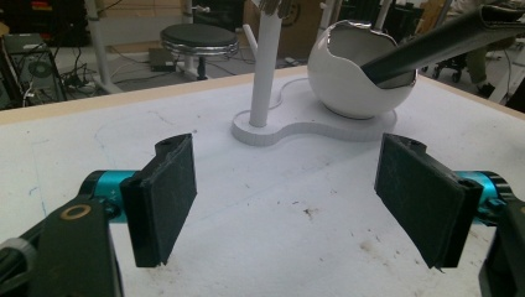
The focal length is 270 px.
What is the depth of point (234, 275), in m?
0.170
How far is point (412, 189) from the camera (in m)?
0.083
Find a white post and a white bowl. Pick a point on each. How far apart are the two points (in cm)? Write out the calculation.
White post: pixel (270, 21), depth ≈ 23.6 cm
White bowl: pixel (348, 46), depth ≈ 36.0 cm
Difference in the image plane ≈ 11.2 cm
Depth difference = 36.0 - 23.6 = 12.4 cm
Distance = √(difference in the image plane² + depth difference²) = √(11.2² + 12.4²) = 16.7 cm
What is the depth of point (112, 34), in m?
1.476
